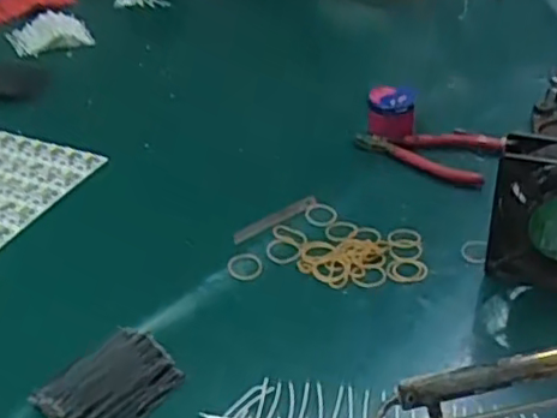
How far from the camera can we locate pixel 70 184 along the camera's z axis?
29.55 inches

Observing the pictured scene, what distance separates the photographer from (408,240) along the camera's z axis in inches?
25.69

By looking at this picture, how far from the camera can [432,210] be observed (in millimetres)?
683

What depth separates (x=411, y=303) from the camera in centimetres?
59.6

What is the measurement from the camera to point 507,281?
1.981 feet

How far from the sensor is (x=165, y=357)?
54.1 centimetres

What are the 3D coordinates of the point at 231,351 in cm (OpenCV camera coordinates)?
(-3.6, 11.1, 56.3)

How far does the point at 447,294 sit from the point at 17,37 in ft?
2.36

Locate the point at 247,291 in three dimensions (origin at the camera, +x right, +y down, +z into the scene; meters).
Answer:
(-0.025, 0.070, 0.615)

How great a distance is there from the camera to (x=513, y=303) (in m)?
0.59

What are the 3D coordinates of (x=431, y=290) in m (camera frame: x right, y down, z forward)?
(0.130, 0.069, 0.605)

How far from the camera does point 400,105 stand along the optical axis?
0.77m

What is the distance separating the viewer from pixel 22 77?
94.8 centimetres

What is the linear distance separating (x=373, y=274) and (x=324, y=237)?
68 mm
